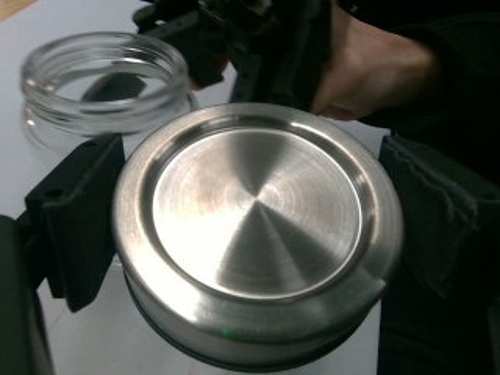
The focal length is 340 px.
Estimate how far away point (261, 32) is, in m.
0.145
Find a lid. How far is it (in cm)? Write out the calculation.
Pixel: (258, 222)
Endpoints: (115, 211), (400, 235)
Span in pixels = sqrt((400 - 115)**2 + (235 - 211)**2) = 286 px
Physical span ~ 7.0 cm
Depth = focal length * physical span / span in pixels = 340 * 7.0 / 286 = 8.3 cm
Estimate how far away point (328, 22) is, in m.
0.144
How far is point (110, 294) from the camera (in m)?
0.227
